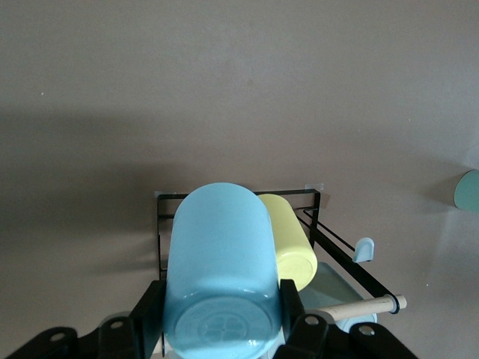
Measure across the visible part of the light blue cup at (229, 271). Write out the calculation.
True size ≈ 5.5 cm
Edge pixels: (168, 271), (276, 271)
Size in the image = 276 − 168 = 108 px
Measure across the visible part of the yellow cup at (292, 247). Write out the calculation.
True size ≈ 9.8 cm
Edge pixels: (280, 196), (302, 287)
Size in the image = √((302 − 280)² + (287 − 196)²) = 94 px
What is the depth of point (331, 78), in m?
0.393
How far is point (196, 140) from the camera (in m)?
0.363
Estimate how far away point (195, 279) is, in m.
0.129
